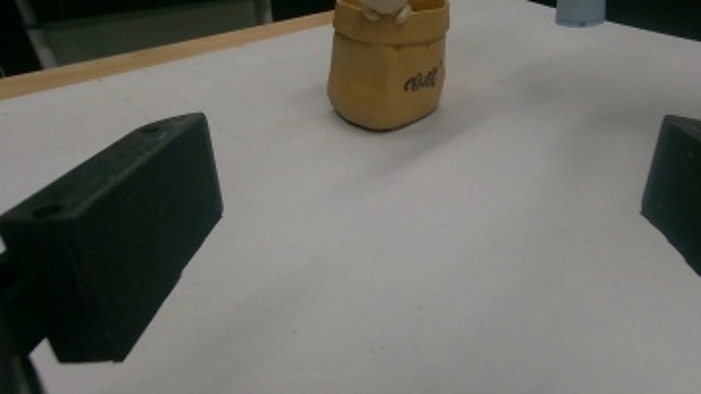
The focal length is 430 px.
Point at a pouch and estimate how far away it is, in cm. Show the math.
Position in the image: (387, 58)
Edges: (333, 38), (444, 48)
Size in the image = sqrt((444 - 333)^2 + (48 - 38)^2) = 111 px
Physical size ≈ 7.2 cm
Distance = focal length * physical size / size in the image = 430 * 7.2 / 111 = 27.9 cm
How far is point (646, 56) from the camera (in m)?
0.459
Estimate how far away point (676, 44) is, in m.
0.502
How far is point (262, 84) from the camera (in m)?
0.344
